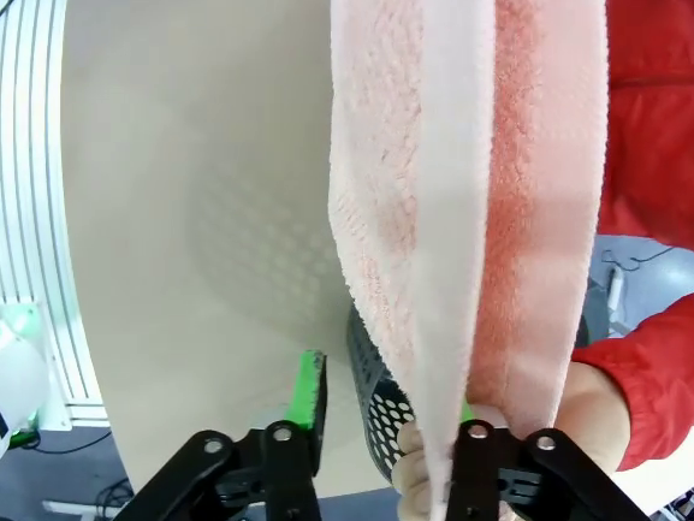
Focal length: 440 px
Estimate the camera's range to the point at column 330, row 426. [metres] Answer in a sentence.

The distance from the camera to the point at column 330, row 426 is 0.578 metres.

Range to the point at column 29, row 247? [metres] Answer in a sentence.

The distance between the lens and the point at column 29, row 247 is 0.546 metres.

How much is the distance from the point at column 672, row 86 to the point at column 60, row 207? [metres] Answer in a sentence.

A straight line from the point at column 672, row 86 to the point at column 60, row 207 would be 0.783 metres long.

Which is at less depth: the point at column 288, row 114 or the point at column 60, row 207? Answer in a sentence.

For the point at column 288, row 114 versus the point at column 60, row 207, closer to the camera is the point at column 288, row 114.

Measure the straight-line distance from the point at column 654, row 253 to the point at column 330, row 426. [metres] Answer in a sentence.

The point at column 654, row 253 and the point at column 330, row 426 are 2.056 metres apart.

